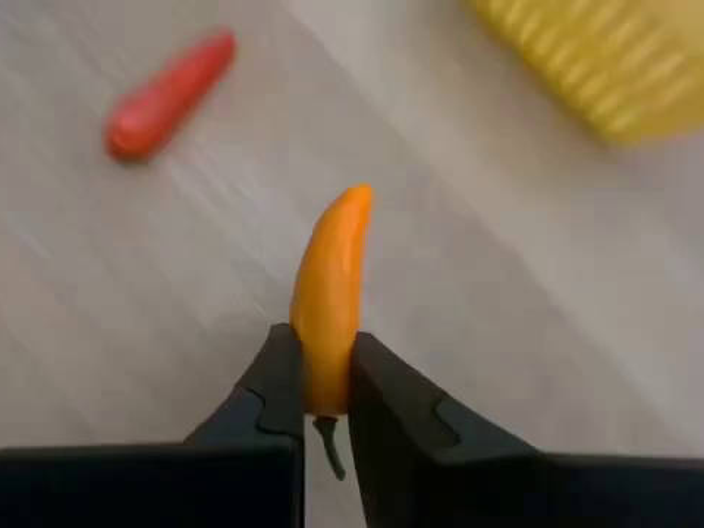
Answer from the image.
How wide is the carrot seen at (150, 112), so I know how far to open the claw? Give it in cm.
Approximately 1.4 centimeters.
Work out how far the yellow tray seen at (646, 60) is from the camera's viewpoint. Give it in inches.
Approximately 4.9 inches.
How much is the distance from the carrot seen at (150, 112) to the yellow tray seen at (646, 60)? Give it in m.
Approximately 0.139 meters.
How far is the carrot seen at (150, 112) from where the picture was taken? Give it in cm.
Approximately 14.7 centimeters.
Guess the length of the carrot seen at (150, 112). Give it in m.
Approximately 0.057 meters.
